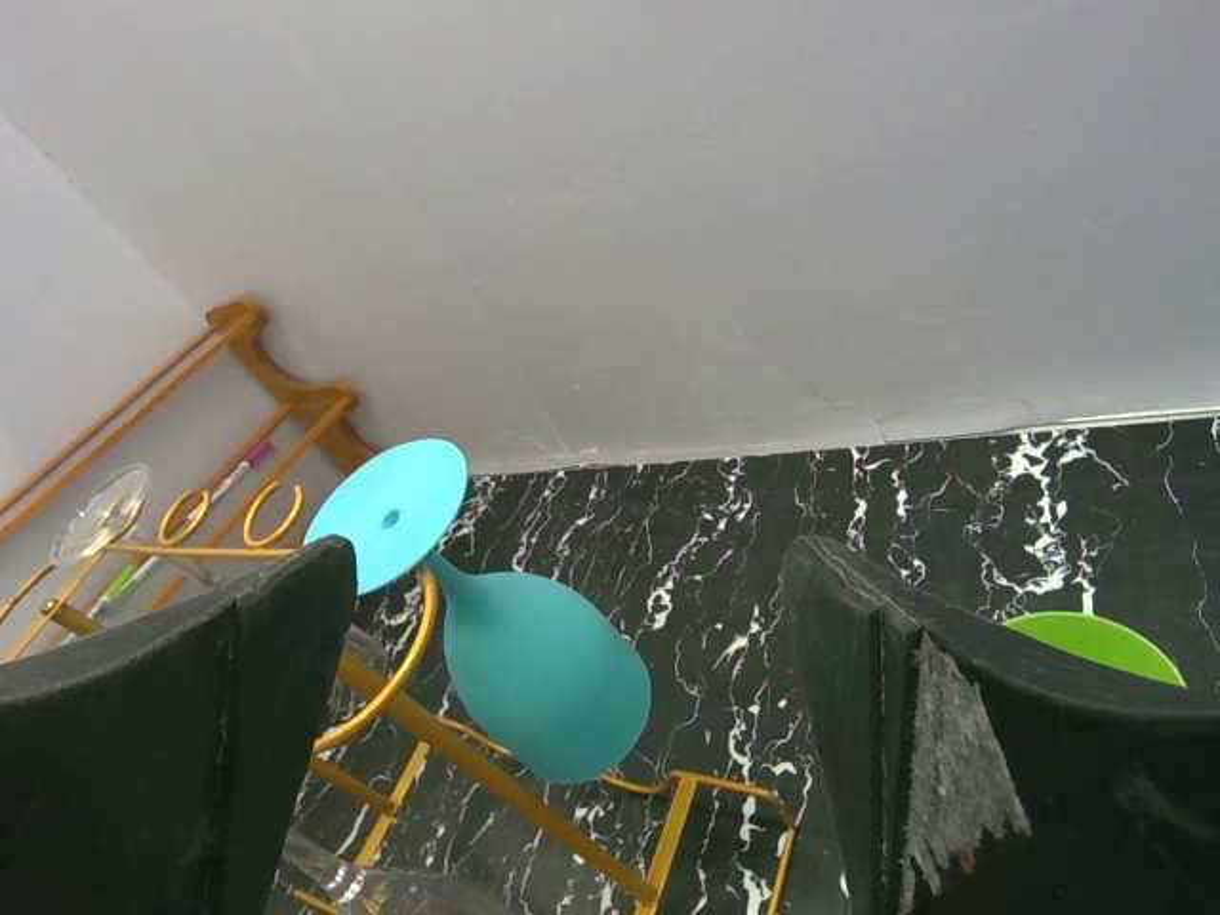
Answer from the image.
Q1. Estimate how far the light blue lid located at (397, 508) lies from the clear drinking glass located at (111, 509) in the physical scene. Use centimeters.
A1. 23.8 cm

